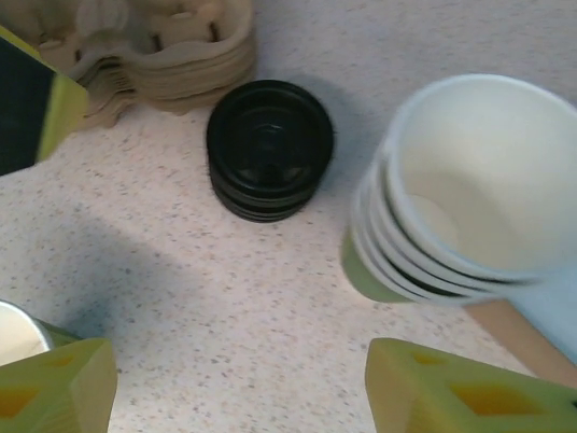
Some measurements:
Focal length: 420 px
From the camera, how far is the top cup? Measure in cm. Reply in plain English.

19.3 centimeters, roughly.

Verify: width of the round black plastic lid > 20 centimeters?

No.

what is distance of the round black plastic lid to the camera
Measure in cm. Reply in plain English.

Looks like 31.7 centimeters.

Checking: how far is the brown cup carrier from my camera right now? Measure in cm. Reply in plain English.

Its depth is about 33.4 centimeters.

